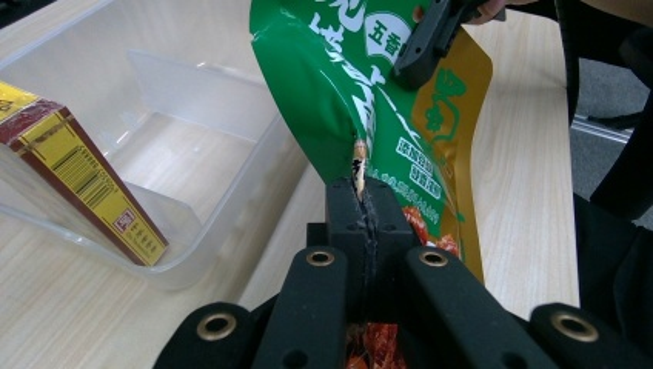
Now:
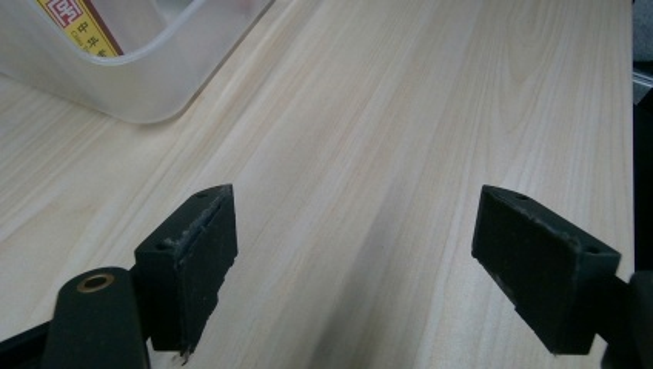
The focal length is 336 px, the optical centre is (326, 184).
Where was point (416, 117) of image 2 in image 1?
hidden
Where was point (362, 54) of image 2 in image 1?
hidden
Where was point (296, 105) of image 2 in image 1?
hidden
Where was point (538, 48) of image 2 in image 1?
[494, 186]
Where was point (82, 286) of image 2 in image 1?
on the gripper
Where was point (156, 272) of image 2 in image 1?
on the gripper
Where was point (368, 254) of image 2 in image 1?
out of view
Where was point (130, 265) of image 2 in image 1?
out of view
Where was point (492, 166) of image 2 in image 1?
hidden
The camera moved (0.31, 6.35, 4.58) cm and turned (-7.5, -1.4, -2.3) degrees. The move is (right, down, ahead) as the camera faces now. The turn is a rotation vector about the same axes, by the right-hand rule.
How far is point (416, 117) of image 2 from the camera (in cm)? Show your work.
In image 1: hidden, so can't triangulate
Depth by eye: about 19.0 cm
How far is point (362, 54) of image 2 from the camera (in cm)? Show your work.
In image 1: hidden, so can't triangulate
Depth by eye: about 21.2 cm
